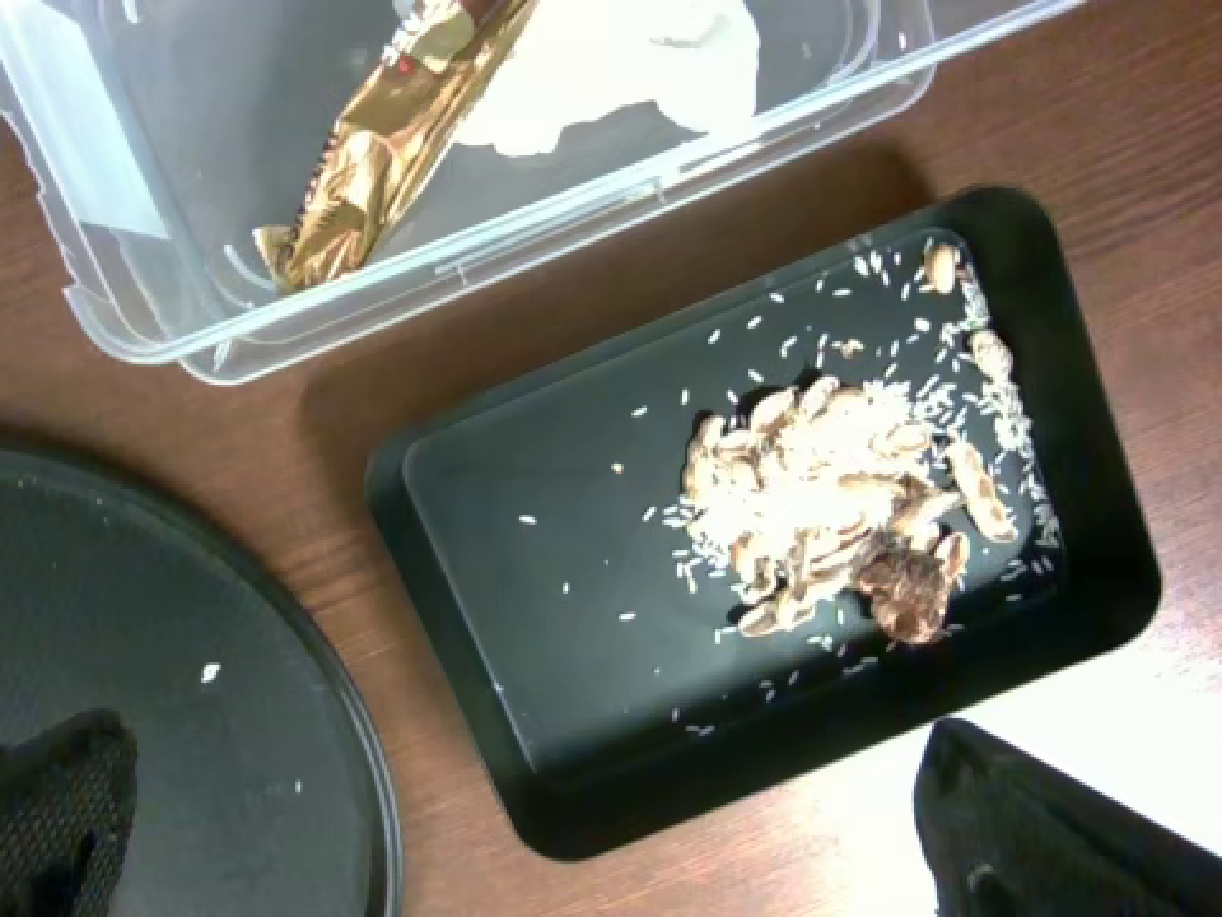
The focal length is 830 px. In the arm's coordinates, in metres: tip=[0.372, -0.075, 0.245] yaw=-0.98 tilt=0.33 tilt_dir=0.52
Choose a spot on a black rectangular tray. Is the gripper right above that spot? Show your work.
Black rectangular tray: pixel (596, 666)
Where the gripper would land: (509, 479)
Gap right in the image ≈ 0.037 m
Gap up in the image ≈ -0.081 m
Image right, in the arm's axes = (cos(yaw), sin(yaw)) = (cos(-0.98), sin(-0.98)) = (0.557, -0.830)
Image up, in the arm's axes = (-sin(yaw), cos(yaw)) = (0.830, 0.557)
Move = gap right × image right + gap up × image up = 0.037 × (0.557, -0.830) + (-0.081) × (0.830, 0.557) = (-0.047, -0.076) m
Target = tip + move = (0.372, -0.075) + (-0.047, -0.076) = (0.325, -0.151) m
Length of the move = √((-0.047)² + (-0.076)²) = 0.089 m
Lined up (within 0.02 m)? 0.089 ≥ 0.02, so no
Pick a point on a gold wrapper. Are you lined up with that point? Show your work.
Gold wrapper: pixel (444, 54)
Where the gripper would land: (509, 479)
Gap right in the image ≈ -0.021 m
Gap up in the image ≈ 0.148 m
Image right, in the arm's axes = (cos(yaw), sin(yaw)) = (cos(-0.98), sin(-0.98)) = (0.557, -0.830)
Image up, in the arm's axes = (-sin(yaw), cos(yaw)) = (0.830, 0.557)
Move = gap right × image right + gap up × image up = -0.021 × (0.557, -0.830) + 0.148 × (0.830, 0.557) = (0.111, 0.100) m
Target = tip + move = (0.372, -0.075) + (0.111, 0.100) = (0.483, 0.025) m
Length of the move = √(0.111² + 0.100²) = 0.149 m
Lined up (within 0.02 m)? 0.149 ≥ 0.02, so no
